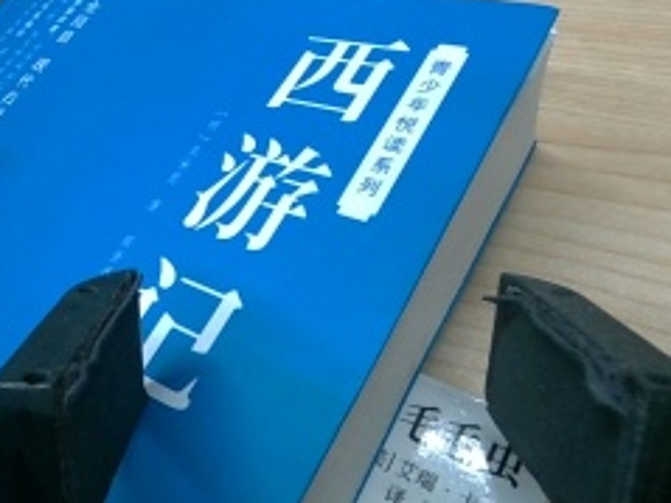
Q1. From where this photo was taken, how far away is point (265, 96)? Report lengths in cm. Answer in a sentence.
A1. I'd say 13.3 centimetres.

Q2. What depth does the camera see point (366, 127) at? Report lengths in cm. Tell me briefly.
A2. Roughly 12.4 centimetres from the viewpoint.

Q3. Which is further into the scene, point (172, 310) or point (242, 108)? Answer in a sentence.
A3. Point (242, 108) is farther.

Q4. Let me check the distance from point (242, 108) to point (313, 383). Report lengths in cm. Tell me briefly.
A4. Estimated: 6.8 centimetres.

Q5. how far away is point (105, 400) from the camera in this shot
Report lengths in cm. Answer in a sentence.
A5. I'd say 7.2 centimetres.

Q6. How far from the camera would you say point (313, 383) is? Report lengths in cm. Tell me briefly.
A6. About 8.8 centimetres.

